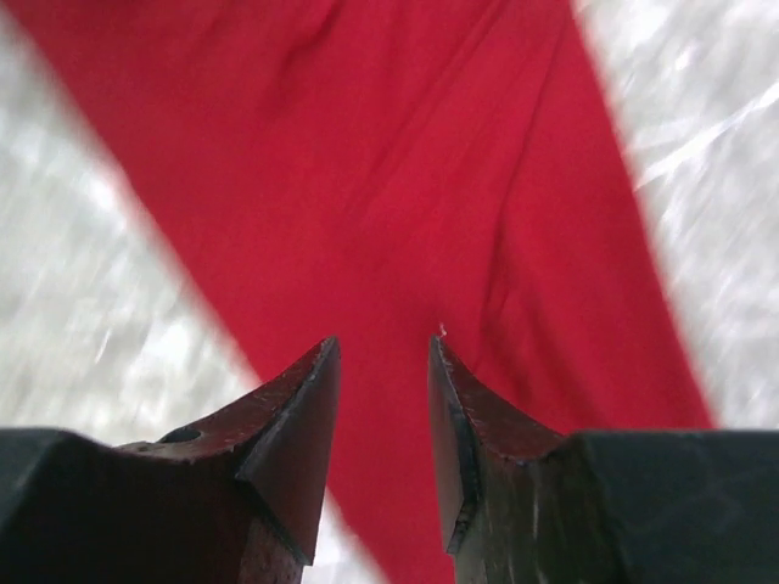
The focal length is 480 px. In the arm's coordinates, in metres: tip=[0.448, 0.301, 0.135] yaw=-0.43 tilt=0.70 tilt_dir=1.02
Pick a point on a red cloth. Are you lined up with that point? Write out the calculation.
Red cloth: at (374, 173)
Going straight down, the gripper lands at: (370, 288)
Error right in the image ≈ 0.002 m
Error up in the image ≈ 0.059 m
Image right, in the arm's axes = (cos(yaw), sin(yaw)) = (cos(-0.43), sin(-0.43)) = (0.909, -0.417)
Image up, in the arm's axes = (-sin(yaw), cos(yaw)) = (0.417, 0.909)
Move = error right × image right + error up × image up = 0.002 × (0.909, -0.417) + 0.059 × (0.417, 0.909) = (0.026, 0.053) m
Goal = tip + move = (0.448, 0.301) + (0.026, 0.053) = (0.474, 0.354) m
Length of the move = √(0.026² + 0.053²) = 0.059 m
Lined up (within 0.02 m)? 0.059 ≥ 0.02, so no
